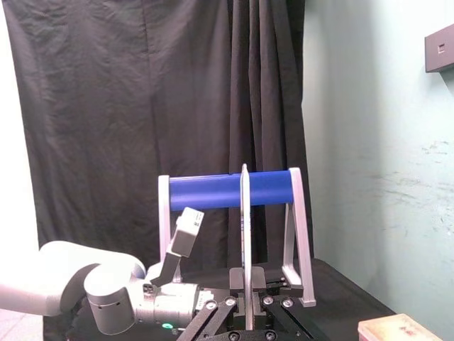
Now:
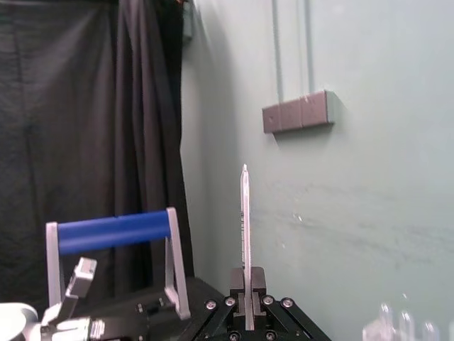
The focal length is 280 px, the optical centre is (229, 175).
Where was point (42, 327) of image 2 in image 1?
[144, 286]
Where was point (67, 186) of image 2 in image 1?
[185, 152]
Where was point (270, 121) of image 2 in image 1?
[439, 53]
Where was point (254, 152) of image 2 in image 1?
[404, 104]
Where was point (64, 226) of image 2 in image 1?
[176, 180]
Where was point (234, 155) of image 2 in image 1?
[371, 113]
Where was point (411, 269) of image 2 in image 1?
out of view
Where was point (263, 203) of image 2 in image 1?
[415, 173]
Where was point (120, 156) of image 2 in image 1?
[235, 120]
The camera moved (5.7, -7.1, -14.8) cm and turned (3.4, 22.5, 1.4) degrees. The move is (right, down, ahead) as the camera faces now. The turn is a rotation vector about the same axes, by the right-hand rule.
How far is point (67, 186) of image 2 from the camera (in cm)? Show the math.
Same point in image 1: (185, 152)
Lens distortion: small
With the camera's turn undone = (185, 152) rotated by (-3.4, -22.5, -1.4) degrees = (58, 169)
Parallax in y = 169 - 186 = -17 px
Pixels from centre = 169 - 175 = -6 px
Depth = (focal length × move down - pixels from centre × move ahead) / parallax = (280 × (-7.1) - (-6) × (-14.8)) / (-17) = (-1988 - 88.8) / (-17) = -2076.8 / (-17) = 122.2 cm
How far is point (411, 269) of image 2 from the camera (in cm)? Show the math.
Same point in image 1: out of view, so can't triangulate
Estimated depth ≈ 63.8 cm
